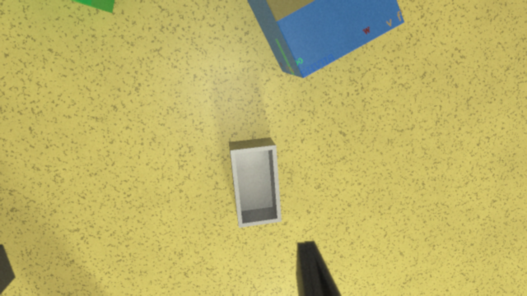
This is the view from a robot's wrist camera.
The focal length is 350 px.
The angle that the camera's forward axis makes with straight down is 18°.
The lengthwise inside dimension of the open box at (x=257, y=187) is 3in.
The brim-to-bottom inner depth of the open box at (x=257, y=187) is 1in.
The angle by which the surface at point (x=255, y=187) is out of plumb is 90°.
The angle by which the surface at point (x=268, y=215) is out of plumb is 1°.
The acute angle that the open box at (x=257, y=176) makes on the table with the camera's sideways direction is 85°.
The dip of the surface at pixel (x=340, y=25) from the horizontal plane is 0°.
